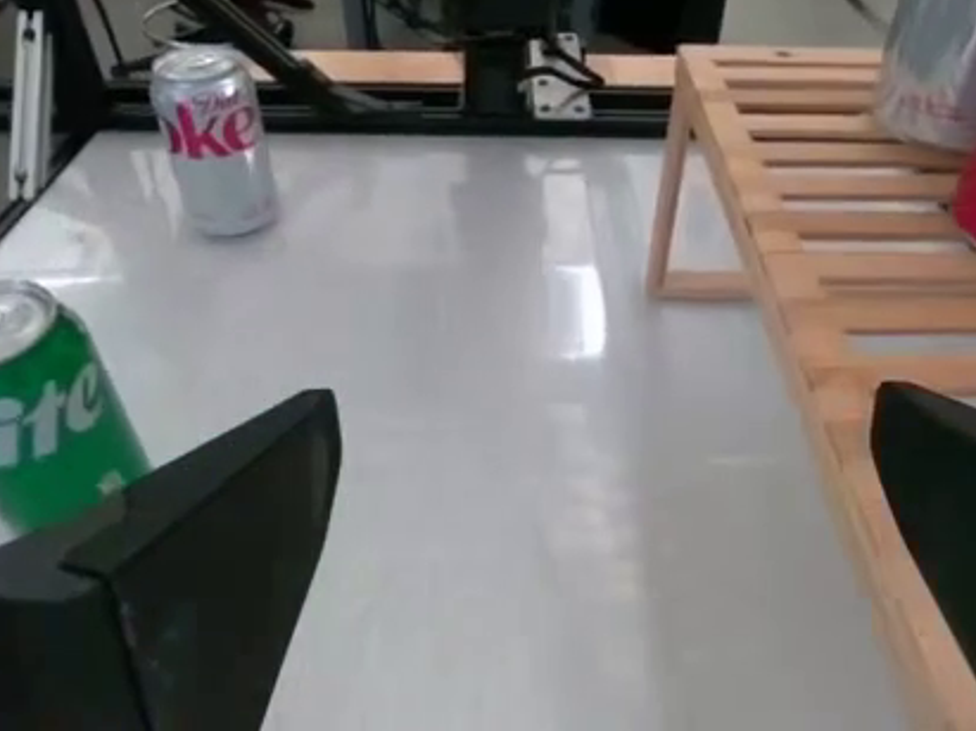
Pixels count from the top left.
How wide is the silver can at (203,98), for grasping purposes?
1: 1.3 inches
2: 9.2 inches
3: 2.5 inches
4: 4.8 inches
3: 2.5 inches
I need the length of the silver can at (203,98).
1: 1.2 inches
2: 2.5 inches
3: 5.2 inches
3: 5.2 inches
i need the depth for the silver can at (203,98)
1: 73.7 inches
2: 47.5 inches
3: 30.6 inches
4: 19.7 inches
4: 19.7 inches
